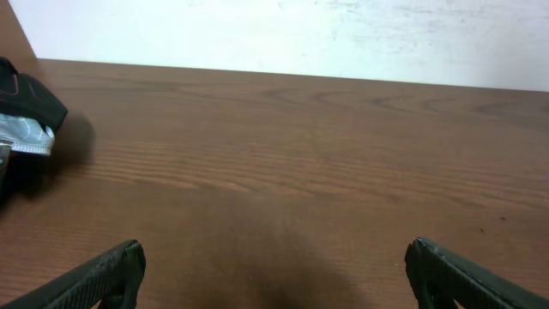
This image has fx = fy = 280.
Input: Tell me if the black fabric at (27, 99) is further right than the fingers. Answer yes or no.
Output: no
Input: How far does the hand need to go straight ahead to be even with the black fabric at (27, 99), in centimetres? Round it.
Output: 21
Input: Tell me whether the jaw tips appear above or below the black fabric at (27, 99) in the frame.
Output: below
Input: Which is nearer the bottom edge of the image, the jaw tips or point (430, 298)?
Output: point (430, 298)
